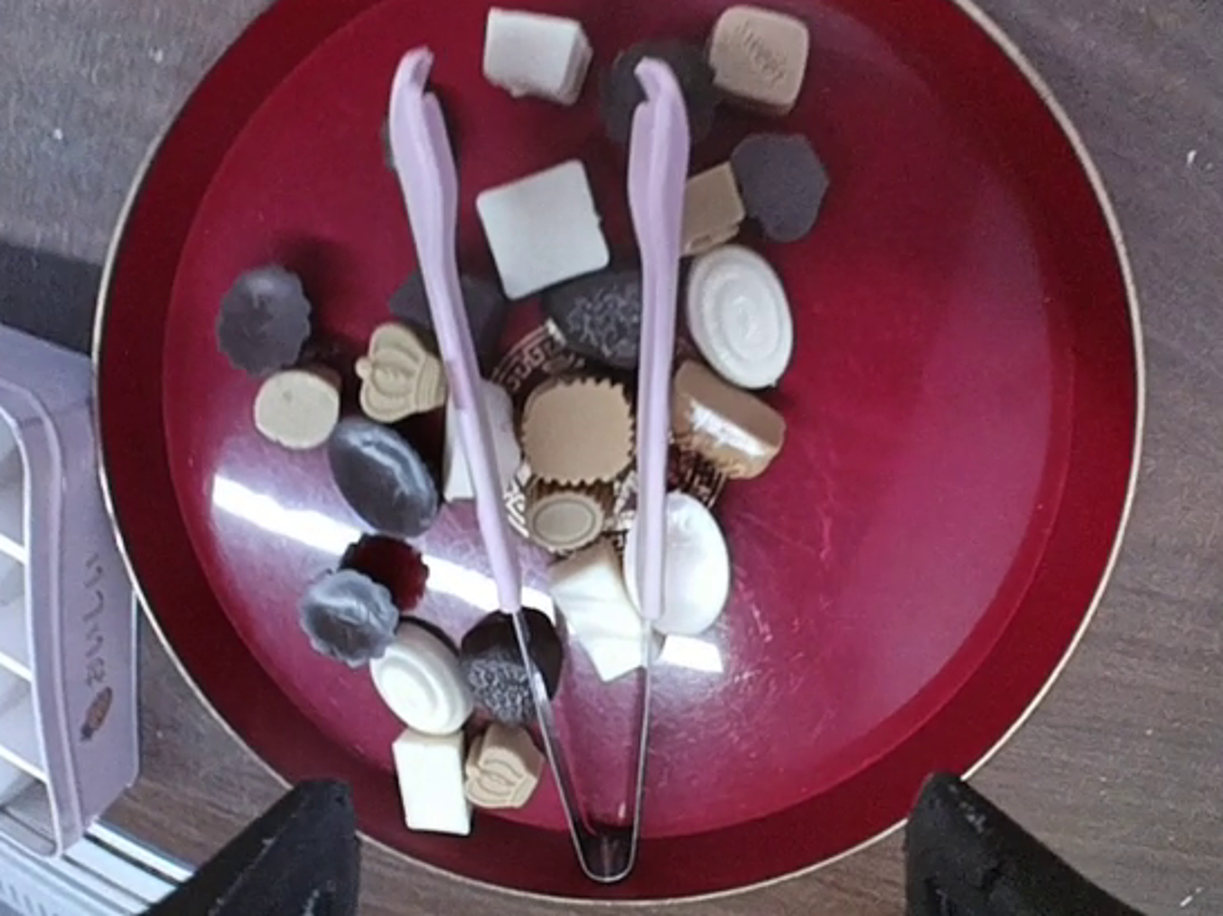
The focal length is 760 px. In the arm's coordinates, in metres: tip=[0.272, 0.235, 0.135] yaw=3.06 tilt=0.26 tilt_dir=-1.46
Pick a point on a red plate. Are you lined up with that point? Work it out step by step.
Red plate: at (926, 545)
Spot straight below the gripper: (645, 565)
Error right in the picture ≈ 0.084 m
Error up in the picture ≈ -0.004 m
Picture right, in the arm's axes = (cos(yaw), sin(yaw)) = (cos(3.06), sin(3.06)) = (-0.997, 0.082)
Picture up, in the arm's axes = (-sin(yaw), cos(yaw)) = (-0.082, -0.997)
Move = error right × picture right + error up × picture up = 0.084 × (-0.997, 0.082) + (-0.004) × (-0.082, -0.997) = (-0.083, 0.011) m
Goal = tip + move = (0.272, 0.235) + (-0.083, 0.011) = (0.189, 0.246) m
Length of the move = √((-0.083)² + 0.011²) = 0.084 m
Lined up (within 0.02 m)? 0.084 ≥ 0.02, so no
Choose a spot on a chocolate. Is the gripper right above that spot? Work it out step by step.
Chocolate: at (377, 469)
Spot straight below the gripper: (645, 565)
Error right in the picture ≈ -0.070 m
Error up in the picture ≈ 0.026 m
Picture right, in the arm's axes = (cos(yaw), sin(yaw)) = (cos(3.06), sin(3.06)) = (-0.997, 0.082)
Picture up, in the arm's axes = (-sin(yaw), cos(yaw)) = (-0.082, -0.997)
Move = error right × picture right + error up × picture up = -0.070 × (-0.997, 0.082) + 0.026 × (-0.082, -0.997) = (0.068, -0.032) m
Goal = tip + move = (0.272, 0.235) + (0.068, -0.032) = (0.340, 0.203) m
Length of the move = √(0.068² + (-0.032)²) = 0.075 m
Lined up (within 0.02 m)? 0.075 ≥ 0.02, so no
